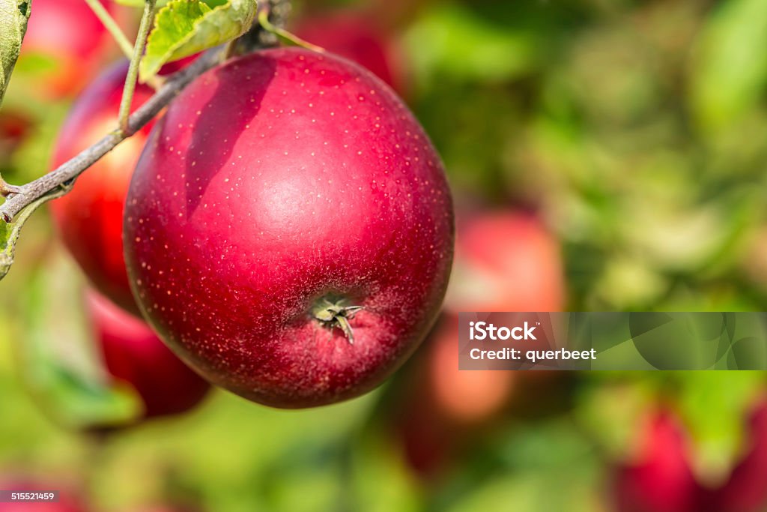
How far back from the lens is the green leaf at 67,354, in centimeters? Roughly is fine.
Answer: It's 41 centimeters away.
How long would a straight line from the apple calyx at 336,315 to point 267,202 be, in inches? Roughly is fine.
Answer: That's roughly 1 inch.
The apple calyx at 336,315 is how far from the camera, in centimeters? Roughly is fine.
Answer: Somewhere near 27 centimeters.
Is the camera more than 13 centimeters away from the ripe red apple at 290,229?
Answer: Yes
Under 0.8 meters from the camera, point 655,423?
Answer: Yes
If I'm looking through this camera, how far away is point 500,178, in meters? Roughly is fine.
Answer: The camera is 0.53 meters from point 500,178.
